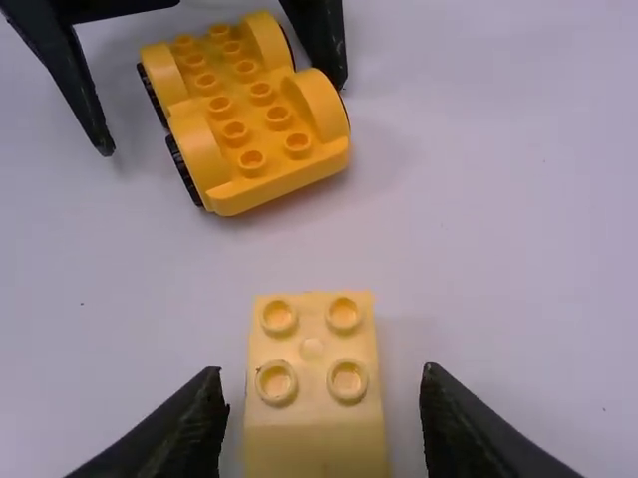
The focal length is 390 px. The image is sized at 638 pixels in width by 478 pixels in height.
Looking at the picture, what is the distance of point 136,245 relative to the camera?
0.458 ft

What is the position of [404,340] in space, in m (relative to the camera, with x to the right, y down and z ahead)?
(0.025, 0.029, 0.116)

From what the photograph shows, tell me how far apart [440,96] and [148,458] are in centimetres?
17.3

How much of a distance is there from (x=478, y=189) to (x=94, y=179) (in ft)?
0.499

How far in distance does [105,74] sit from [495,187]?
19.5cm

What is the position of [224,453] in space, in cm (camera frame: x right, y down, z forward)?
(-2.5, 5.5, 10.2)

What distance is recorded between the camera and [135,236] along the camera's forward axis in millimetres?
142

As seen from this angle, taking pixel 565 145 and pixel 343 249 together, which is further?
pixel 565 145

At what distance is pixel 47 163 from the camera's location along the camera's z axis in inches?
6.48

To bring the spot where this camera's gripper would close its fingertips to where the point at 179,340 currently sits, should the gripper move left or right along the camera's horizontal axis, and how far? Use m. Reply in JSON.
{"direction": "left", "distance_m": 0.044}

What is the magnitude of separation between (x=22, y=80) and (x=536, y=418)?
0.873ft

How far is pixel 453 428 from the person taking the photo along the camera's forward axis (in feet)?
0.265

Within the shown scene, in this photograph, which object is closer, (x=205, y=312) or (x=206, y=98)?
(x=205, y=312)

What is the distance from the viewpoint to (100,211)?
0.149m

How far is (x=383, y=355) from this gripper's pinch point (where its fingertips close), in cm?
2.6

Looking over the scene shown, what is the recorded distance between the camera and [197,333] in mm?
120

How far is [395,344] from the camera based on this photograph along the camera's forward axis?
0.379 ft

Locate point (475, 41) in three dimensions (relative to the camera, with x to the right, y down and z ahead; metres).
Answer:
(0.079, -0.104, 0.199)

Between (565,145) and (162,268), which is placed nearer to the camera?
(162,268)

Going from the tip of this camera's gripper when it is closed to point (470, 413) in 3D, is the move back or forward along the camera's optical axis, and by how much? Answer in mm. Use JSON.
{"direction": "back", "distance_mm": 22}

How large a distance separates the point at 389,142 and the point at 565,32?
0.411 ft

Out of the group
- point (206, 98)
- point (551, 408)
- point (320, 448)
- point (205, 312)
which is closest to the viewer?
point (320, 448)

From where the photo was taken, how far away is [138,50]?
0.209 meters

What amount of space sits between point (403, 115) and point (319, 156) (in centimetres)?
6.0

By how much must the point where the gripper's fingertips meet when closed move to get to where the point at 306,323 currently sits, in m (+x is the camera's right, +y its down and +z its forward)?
(-0.004, -0.015, 0.003)

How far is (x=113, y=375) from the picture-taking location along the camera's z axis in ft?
0.375

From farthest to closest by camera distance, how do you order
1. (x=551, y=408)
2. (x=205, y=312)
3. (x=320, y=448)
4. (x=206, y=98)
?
1. (x=206, y=98)
2. (x=205, y=312)
3. (x=551, y=408)
4. (x=320, y=448)
